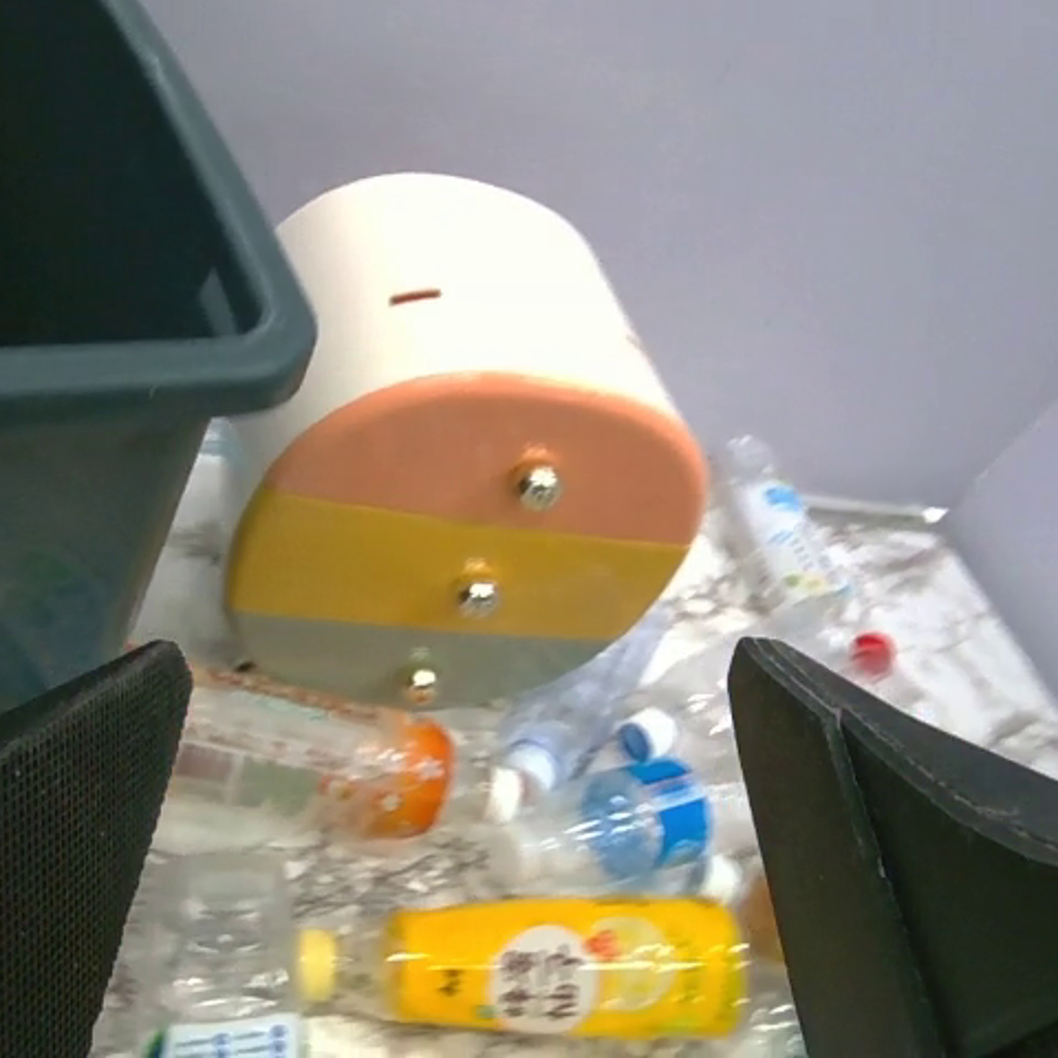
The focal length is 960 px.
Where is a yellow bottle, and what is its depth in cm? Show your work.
Position in the image: (549, 968)
Endpoints: (300, 969), (746, 969)
Span in pixels = 746 − 300 = 446 px
Actual span ≈ 21.2 cm
Depth = focal length × actual span / span in pixels = 960 × 21.2 / 446 = 45.6 cm
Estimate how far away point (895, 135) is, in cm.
62.7
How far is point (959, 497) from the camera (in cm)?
100.9
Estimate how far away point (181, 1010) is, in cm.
41.7
